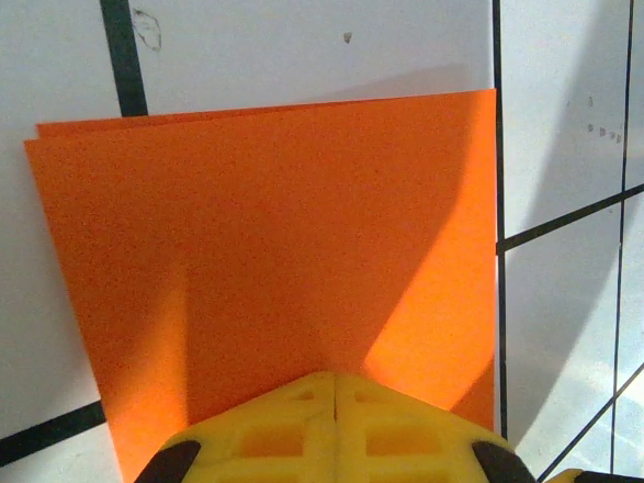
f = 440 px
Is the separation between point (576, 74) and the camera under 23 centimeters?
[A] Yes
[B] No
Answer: [A]
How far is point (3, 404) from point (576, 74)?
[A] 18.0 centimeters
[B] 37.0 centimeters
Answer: [A]
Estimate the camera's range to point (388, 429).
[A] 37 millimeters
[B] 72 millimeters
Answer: [B]
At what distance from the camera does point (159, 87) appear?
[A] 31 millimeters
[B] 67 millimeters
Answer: [B]
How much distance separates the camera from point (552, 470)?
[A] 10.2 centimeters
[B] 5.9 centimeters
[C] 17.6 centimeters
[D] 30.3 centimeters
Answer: [C]
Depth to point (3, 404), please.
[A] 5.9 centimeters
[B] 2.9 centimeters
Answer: [A]
